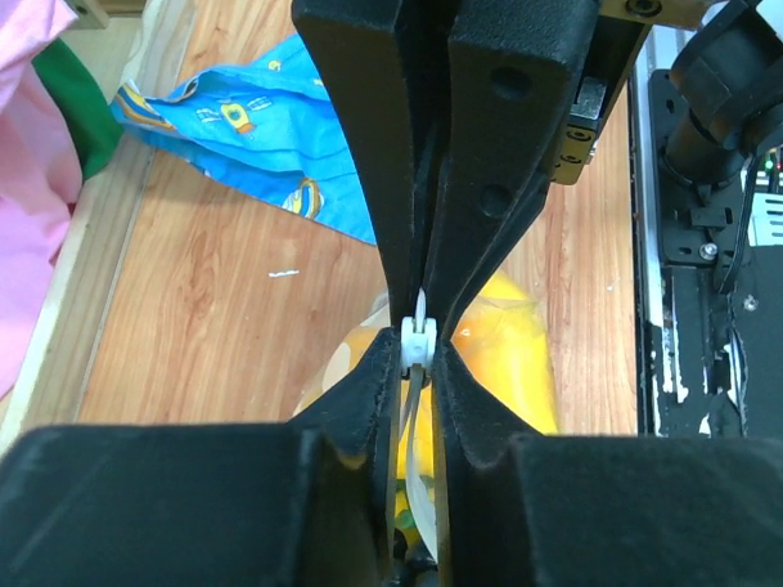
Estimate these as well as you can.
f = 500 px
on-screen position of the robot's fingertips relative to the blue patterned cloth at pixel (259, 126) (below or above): Below.
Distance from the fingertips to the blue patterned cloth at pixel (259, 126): 36.0 cm.
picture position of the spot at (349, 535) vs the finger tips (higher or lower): Lower.
